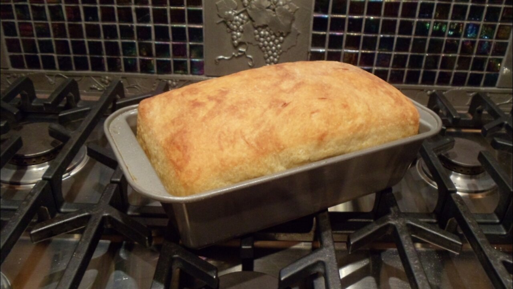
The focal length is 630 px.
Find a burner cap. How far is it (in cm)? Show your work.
Pixel: (247, 281)
Opposite edges: (219, 280), (277, 281)
Apparent size = √((277 − 219)² + (281 − 280)²) = 58 px
Physical size ≈ 4.7 cm
Distance from the camera = focal length × physical size / apparent size = 630 × 4.7 / 58 = 51.1 cm
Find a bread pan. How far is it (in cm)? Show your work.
Pixel: (265, 189)
Opposite edges: (135, 189), (406, 168)
Apparent size = √((406 − 135)² + (189 − 168)²) = 272 px
Physical size ≈ 21.3 cm
Distance from the camera = focal length × physical size / apparent size = 630 × 21.3 / 272 = 49.3 cm
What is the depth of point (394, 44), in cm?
68.8
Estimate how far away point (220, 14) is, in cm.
66.6
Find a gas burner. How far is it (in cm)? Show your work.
Pixel: (463, 169)
Opposite edges: (419, 160), (496, 186)
Apparent size = √((496 − 419)² + (186 − 160)²) = 81 px
Physical size ≈ 8.1 cm
Distance from the camera = focal length × physical size / apparent size = 630 × 8.1 / 81 = 63.0 cm
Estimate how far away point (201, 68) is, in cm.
70.5
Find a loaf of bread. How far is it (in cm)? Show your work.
Pixel: (268, 123)
Opposite edges: (141, 143), (408, 100)
Apparent size = √((408 − 141)² + (143 − 100)²) = 270 px
Physical size ≈ 21.3 cm
Distance from the camera = focal length × physical size / apparent size = 630 × 21.3 / 270 = 49.7 cm
